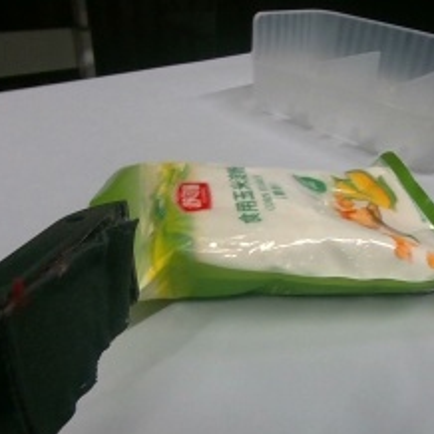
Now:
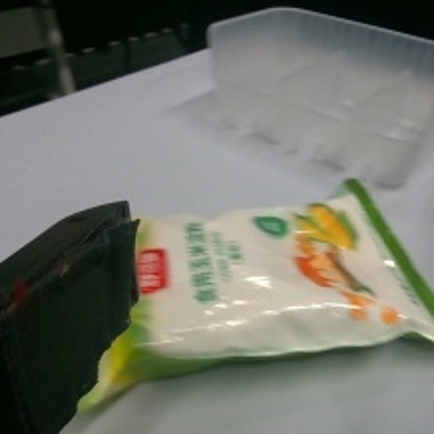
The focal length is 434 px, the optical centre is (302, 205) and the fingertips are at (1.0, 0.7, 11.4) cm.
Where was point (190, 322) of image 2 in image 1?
[234, 238]
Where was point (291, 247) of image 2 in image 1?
[331, 201]
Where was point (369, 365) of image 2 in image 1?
[411, 311]
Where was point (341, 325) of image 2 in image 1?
[385, 261]
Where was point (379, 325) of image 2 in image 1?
[424, 267]
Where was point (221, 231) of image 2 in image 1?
[263, 176]
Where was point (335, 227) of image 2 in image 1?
[374, 189]
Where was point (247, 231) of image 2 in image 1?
[288, 181]
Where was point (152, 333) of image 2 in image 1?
[195, 241]
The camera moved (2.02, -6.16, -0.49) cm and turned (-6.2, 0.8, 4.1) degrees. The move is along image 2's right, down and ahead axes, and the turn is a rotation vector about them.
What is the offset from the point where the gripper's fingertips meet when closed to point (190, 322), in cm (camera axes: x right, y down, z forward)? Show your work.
In image 1: (234, 238)
Lens distortion: small
With the camera's turn undone = (234, 238) rotated by (6.2, -0.8, -4.1) degrees = (229, 196)
Disparity in y = 196 - 322 = -126 px
Pixels from centre = 196 - 205 = -9 px
Depth = (focal length × move down - pixels from centre × move ahead) / disparity = (434 × (-6.16) - (-9) × (-0.49)) / (-126) = (-2673.44 - 4.41) / (-126) = -2677.85 / (-126) = 21.3 cm
Right of the camera = (x - centre x) × depth / focal length = (190 - 302) × 21.3 / 434 = -5.5 cm
Down from the camera = (y - centre y) × depth / focal length = (322 - 205) × 21.3 / 434 = 5.7 cm
From the fingertips = (right, down, depth) - fingertips = (-5.5, 5.7, 21.3) - (1.0, 0.7, 11.4) = (-6.5, 5.0, 9.9) cm
Is that point where the fingertips would close? no
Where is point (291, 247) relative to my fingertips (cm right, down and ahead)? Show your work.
In image 1: (331, 201)
Lens distortion: small
With the camera's turn undone = (331, 201) rotated by (6.2, -0.8, -4.1) degrees = (323, 152)
Disparity in y = 152 - 247 = -95 px
Pixels from centre = 152 - 205 = -53 px
Depth = (focal length × move down - pixels from centre × move ahead) / disparity = (434 × (-6.16) - (-53) × (-0.49)) / (-95) = (-2673.44 - 25.97) / (-95) = -2699.41 / (-95) = 28.4 cm
Right of the camera = (x - centre x) × depth / focal length = (291 - 302) × 28.4 / 434 = -0.7 cm
Down from the camera = (y - centre y) × depth / focal length = (247 - 205) × 28.4 / 434 = 2.7 cm
From the fingertips = (right, down, depth) - fingertips = (-0.7, 2.7, 28.4) - (1.0, 0.7, 11.4) = (-1.7, 2.0, 17.0) cm
Is that point where the fingertips would close? no
